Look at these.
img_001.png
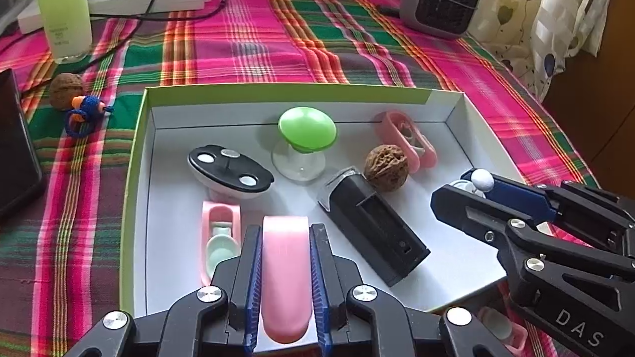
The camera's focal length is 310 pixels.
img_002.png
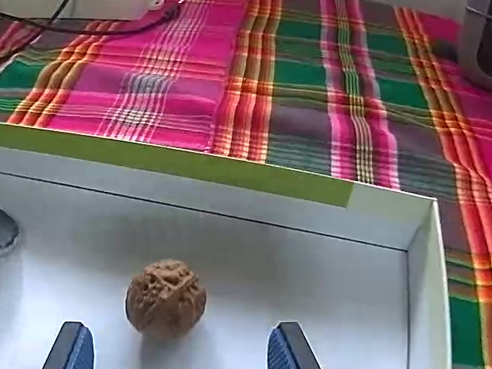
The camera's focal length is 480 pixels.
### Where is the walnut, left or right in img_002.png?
left

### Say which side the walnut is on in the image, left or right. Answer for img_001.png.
left

